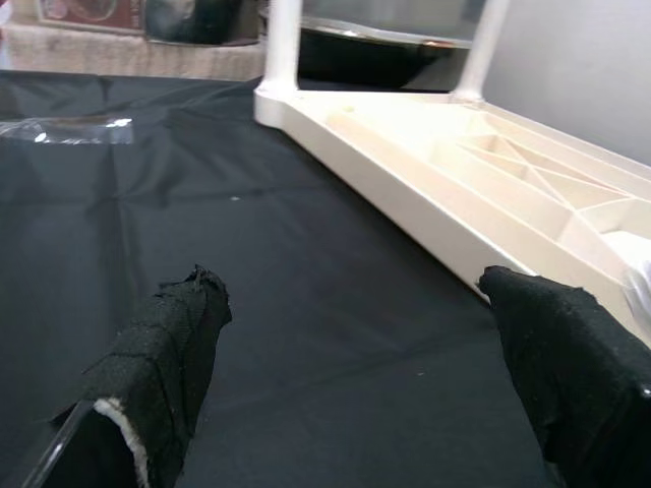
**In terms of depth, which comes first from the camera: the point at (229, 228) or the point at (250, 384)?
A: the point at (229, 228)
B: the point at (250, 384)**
B

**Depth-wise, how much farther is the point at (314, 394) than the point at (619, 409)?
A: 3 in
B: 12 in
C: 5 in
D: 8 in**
C

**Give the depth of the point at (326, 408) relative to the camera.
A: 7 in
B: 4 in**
A

